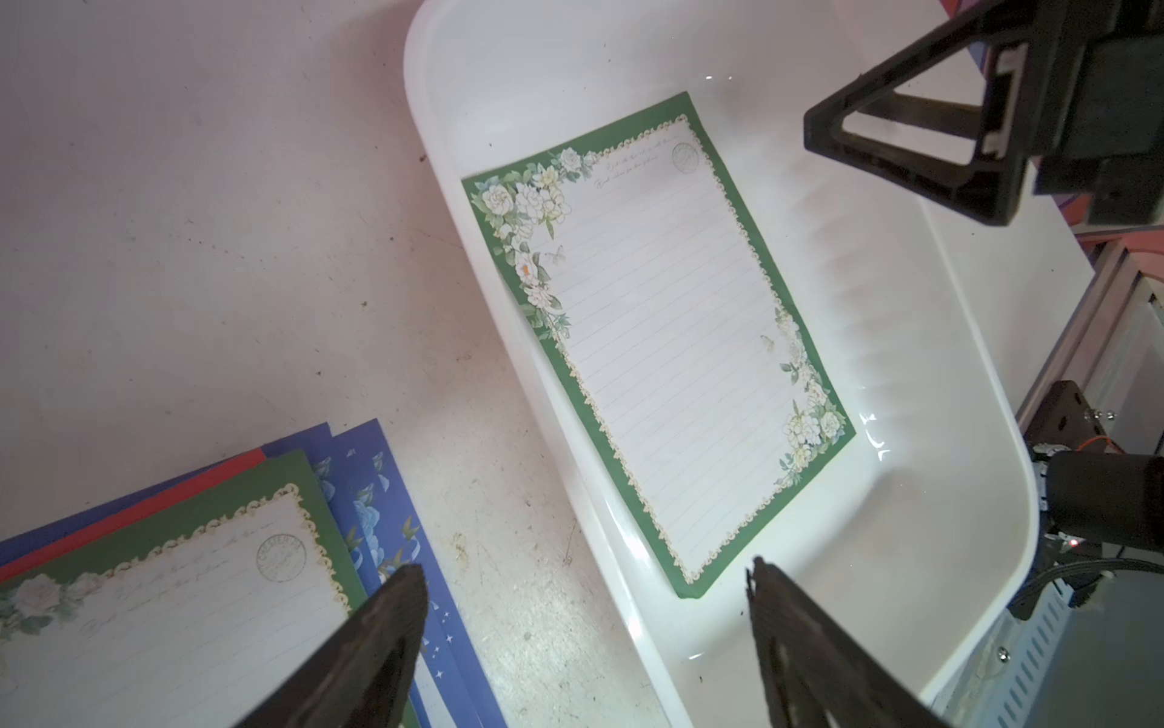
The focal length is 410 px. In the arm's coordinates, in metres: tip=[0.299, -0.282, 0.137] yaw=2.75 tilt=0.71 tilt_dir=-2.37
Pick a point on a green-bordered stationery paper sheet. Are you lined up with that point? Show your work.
Green-bordered stationery paper sheet: at (632, 256)
Spot straight below the gripper: (508, 505)
Error right in the image: about 0.070 m
Error up in the image: about 0.132 m
Image right, in the arm's axes = (cos(yaw), sin(yaw)) = (cos(2.75), sin(2.75)) = (-0.924, 0.382)
Image up, in the arm's axes = (-sin(yaw), cos(yaw)) = (-0.382, -0.924)
Move = error right * image right + error up * image up = 0.070 * (-0.924, 0.382) + 0.132 * (-0.382, -0.924) = (-0.115, -0.095) m
New position = tip + move = (0.299, -0.282) + (-0.115, -0.095) = (0.184, -0.377) m
Distance to move = sqrt((-0.115)^2 + (-0.095)^2) = 0.149 m
Lined up (within 0.02 m)? 0.149 >= 0.02, so no
